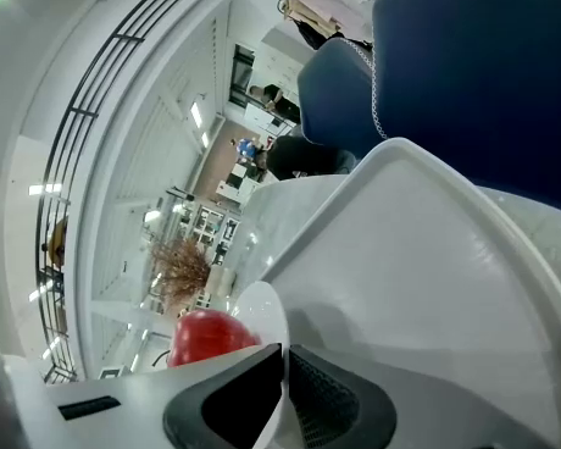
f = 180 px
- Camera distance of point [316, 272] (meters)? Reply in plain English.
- The camera's distance to point [316, 272] comes out to 0.181 meters.
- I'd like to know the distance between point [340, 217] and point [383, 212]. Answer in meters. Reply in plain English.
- distance from point [340, 217] to point [383, 212] is roughly 0.049 meters
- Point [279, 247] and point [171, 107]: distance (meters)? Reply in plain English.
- The direct distance between point [279, 247] and point [171, 107] works out to 4.137 meters.
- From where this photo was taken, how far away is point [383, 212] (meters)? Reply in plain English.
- The camera is separated from point [383, 212] by 0.134 meters.
